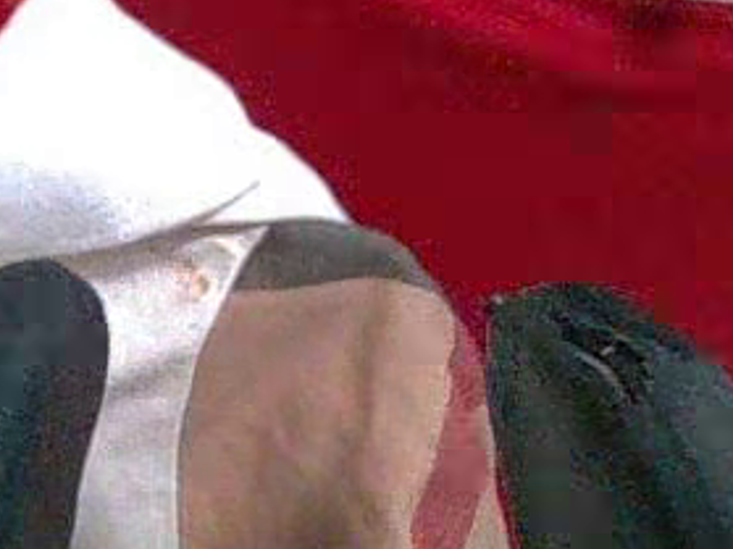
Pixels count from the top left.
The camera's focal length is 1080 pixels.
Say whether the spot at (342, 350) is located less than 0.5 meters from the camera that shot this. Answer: Yep
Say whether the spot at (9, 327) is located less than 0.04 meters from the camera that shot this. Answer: Nope
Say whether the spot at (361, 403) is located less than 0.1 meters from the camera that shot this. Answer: Nope
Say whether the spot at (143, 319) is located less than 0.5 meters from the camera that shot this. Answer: Yep
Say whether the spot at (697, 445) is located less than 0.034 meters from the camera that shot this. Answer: Nope
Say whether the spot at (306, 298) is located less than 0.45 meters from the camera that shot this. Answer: Yep
